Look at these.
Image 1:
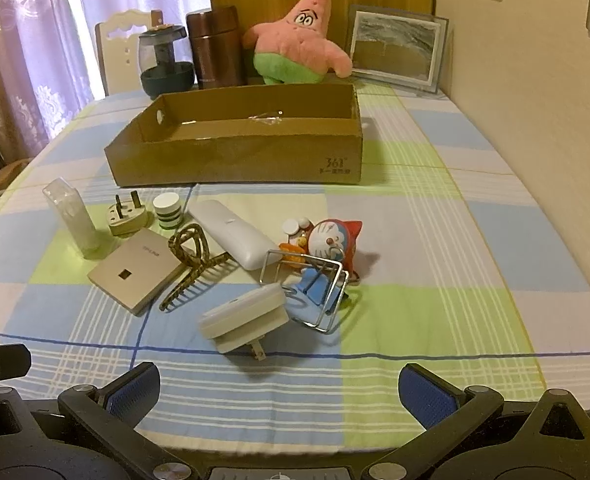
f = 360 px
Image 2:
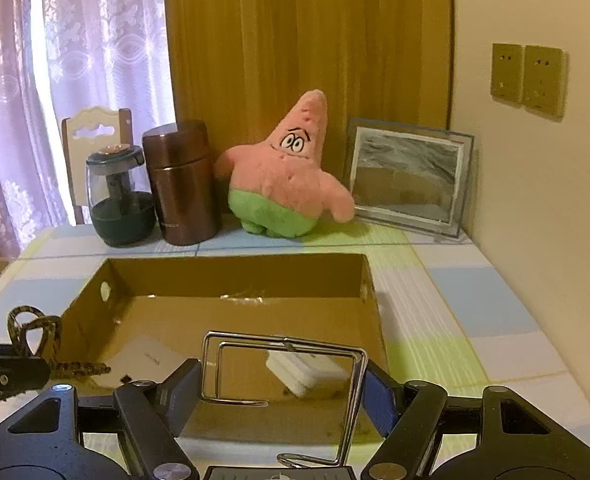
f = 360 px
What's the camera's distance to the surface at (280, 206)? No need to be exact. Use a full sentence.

The range from the camera to the surface at (280, 206) is 22 inches.

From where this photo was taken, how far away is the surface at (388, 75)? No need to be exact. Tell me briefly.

The surface at (388, 75) sits 23 inches from the camera.

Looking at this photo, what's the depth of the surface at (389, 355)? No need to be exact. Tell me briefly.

The surface at (389, 355) is at a depth of 14 inches.

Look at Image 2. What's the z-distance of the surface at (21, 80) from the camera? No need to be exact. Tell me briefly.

The scene depth at the surface at (21, 80) is 46 inches.

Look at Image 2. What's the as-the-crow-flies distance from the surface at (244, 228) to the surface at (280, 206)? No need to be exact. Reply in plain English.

Straight-line distance, the surface at (244, 228) to the surface at (280, 206): 4 inches.

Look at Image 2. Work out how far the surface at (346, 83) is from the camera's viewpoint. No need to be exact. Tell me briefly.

The surface at (346, 83) is at a depth of 23 inches.

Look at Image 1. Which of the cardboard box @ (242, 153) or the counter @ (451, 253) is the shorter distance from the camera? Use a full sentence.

Of the cardboard box @ (242, 153) and the counter @ (451, 253), the one in front from the camera's view is the counter.

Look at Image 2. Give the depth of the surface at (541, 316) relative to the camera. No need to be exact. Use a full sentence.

Relative to the camera, the surface at (541, 316) sits at a depth of 15 inches.

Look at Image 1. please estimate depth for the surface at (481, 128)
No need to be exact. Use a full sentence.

In camera coordinates, the surface at (481, 128) has a depth of 23 inches.

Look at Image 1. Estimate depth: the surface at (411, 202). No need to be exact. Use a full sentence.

The surface at (411, 202) has a depth from the camera of 16 inches.

